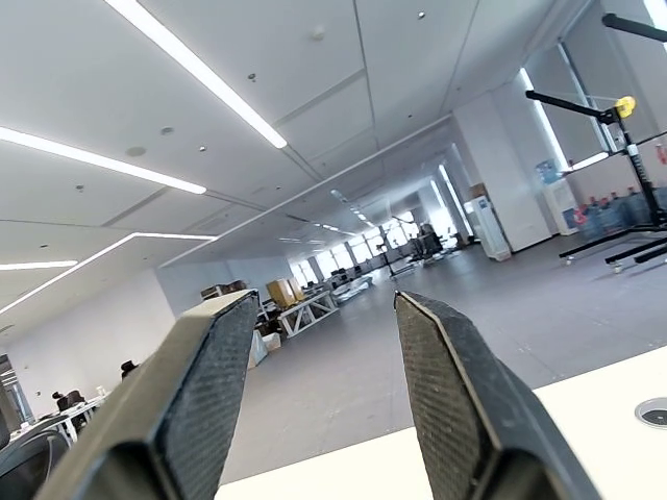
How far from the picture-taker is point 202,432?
0.211ft

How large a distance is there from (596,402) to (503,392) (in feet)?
1.650

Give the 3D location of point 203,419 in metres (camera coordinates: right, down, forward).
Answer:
(-0.026, 0.030, 0.065)

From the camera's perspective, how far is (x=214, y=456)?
0.070 meters

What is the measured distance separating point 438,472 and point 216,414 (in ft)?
0.163

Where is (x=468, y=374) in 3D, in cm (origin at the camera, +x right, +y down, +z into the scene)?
(2.5, 1.9, 5.8)

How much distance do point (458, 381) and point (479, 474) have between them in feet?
0.047

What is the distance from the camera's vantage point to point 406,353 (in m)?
0.090

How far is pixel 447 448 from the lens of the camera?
63mm

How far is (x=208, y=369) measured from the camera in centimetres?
6.7

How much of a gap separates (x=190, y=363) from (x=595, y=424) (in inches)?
19.70

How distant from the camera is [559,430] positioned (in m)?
0.051

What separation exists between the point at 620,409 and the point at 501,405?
489mm

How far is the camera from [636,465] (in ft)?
1.012

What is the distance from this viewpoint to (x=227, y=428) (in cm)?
7.8

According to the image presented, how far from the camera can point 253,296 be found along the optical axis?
0.097 m

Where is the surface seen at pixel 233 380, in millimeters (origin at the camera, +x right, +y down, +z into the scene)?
(-26, 28, 82)
